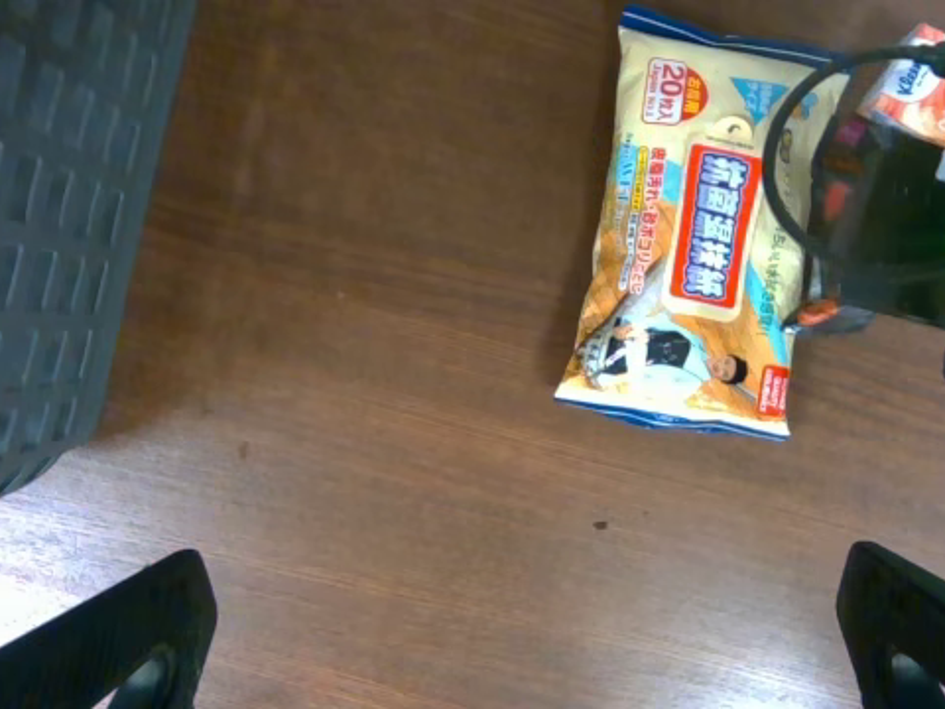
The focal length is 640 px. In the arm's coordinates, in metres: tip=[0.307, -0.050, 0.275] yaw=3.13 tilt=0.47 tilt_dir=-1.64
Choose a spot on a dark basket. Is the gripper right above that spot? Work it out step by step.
Dark basket: at (38, 77)
Spot straight below the gripper: (514, 417)
Error right in the picture ≈ -0.187 m
Error up in the picture ≈ 0.142 m
Picture right, in the arm's axes = (cos(yaw), sin(yaw)) = (cos(3.13), sin(3.13)) = (-1.000, 0.012)
Picture up, in the arm's axes = (-sin(yaw), cos(yaw)) = (-0.012, -1.000)
Move = error right × picture right + error up × picture up = -0.187 × (-1.000, 0.012) + 0.142 × (-0.012, -1.000) = (0.185, -0.144) m
Goal = tip + move = (0.307, -0.050) + (0.185, -0.144) = (0.492, -0.194) m
Length of the move = √(0.185² + (-0.144)²) = 0.234 m
Lined up (within 0.02 m)? 0.234 ≥ 0.02, so no
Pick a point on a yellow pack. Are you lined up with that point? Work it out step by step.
Yellow pack: at (680, 365)
Spot straight below the gripper: (514, 417)
Error right in the picture ≈ 0.090 m
Error up in the picture ≈ 0.033 m
Picture right, in the arm's axes = (cos(yaw), sin(yaw)) = (cos(3.13), sin(3.13)) = (-1.000, 0.012)
Picture up, in the arm's axes = (-sin(yaw), cos(yaw)) = (-0.012, -1.000)
Move = error right × picture right + error up × picture up = 0.090 × (-1.000, 0.012) + 0.033 × (-0.012, -1.000) = (-0.090, -0.032) m
Goal = tip + move = (0.307, -0.050) + (-0.090, -0.032) = (0.217, -0.082) m
Length of the move = √((-0.090)² + (-0.032)²) = 0.096 m
Lined up (within 0.02 m)? 0.096 ≥ 0.02, so no
